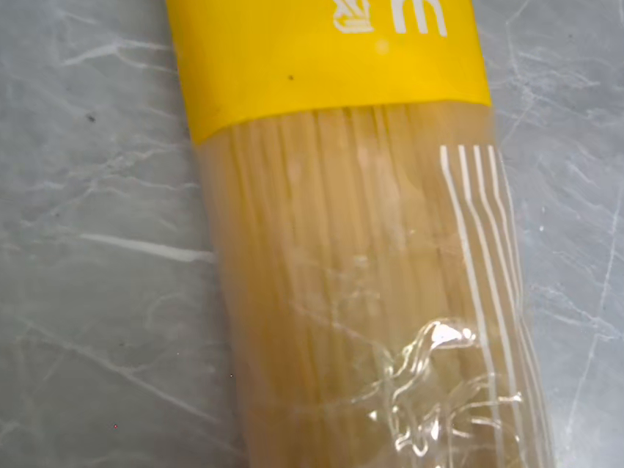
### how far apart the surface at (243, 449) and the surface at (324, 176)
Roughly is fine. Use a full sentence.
The direct distance between the surface at (243, 449) and the surface at (324, 176) works out to 74 mm.

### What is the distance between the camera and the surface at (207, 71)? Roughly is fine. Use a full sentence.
Looking through the camera, the surface at (207, 71) is about 119 mm away.

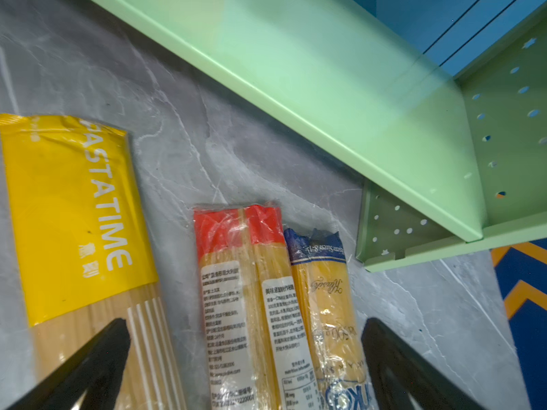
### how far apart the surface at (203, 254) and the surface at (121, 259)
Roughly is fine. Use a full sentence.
The direct distance between the surface at (203, 254) and the surface at (121, 259) works out to 62 mm.

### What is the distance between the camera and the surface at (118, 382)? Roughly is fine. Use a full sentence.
Looking through the camera, the surface at (118, 382) is about 82 mm away.

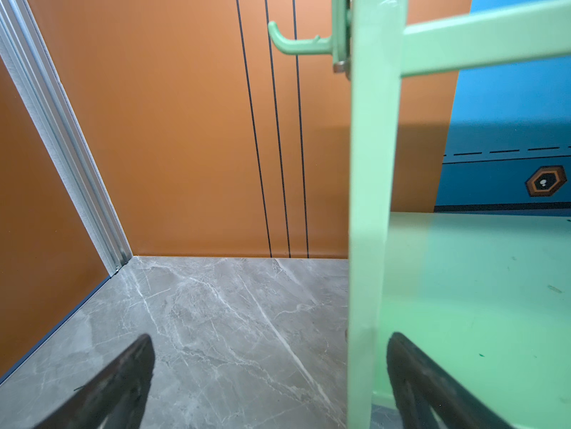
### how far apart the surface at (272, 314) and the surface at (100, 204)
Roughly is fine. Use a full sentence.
The direct distance between the surface at (272, 314) and the surface at (100, 204) works out to 401 mm.

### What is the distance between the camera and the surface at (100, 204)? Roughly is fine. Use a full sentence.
Looking through the camera, the surface at (100, 204) is about 458 mm away.

